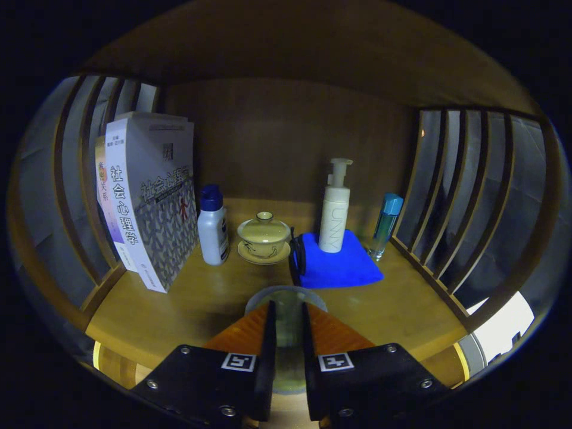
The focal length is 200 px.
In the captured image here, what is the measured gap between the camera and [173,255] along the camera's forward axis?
24.4 cm

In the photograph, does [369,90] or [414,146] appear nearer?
[369,90]

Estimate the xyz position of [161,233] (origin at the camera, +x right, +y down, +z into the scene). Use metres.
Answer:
(-0.160, 0.026, 0.214)

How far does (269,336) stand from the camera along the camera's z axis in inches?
3.29

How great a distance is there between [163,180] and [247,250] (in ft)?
0.570

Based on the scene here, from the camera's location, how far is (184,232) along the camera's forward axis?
28.6 cm

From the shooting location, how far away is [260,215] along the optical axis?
30.0 centimetres

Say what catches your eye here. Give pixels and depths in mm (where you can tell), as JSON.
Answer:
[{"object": "wooden countertop", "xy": [187, 304], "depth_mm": 204}, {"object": "teal-capped bottle", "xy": [386, 226], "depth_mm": 313}, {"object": "clear glass", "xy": [287, 310]}, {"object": "pump bottle", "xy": [335, 208], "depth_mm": 304}, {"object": "lidded teacup", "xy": [264, 236], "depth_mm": 276}, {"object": "blue cloth", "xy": [339, 268], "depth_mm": 280}]

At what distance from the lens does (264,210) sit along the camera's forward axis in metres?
0.387

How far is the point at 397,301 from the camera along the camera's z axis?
229 millimetres

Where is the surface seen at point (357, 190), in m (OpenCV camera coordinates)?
(0.147, -0.057, 0.382)

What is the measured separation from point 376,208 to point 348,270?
202 mm

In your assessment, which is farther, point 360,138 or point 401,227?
point 401,227

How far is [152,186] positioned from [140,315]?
0.189 metres

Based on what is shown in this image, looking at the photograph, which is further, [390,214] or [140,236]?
[390,214]

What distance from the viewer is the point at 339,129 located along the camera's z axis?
1.061 ft

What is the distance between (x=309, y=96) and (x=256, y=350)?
1.288 ft

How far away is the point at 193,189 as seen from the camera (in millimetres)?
311
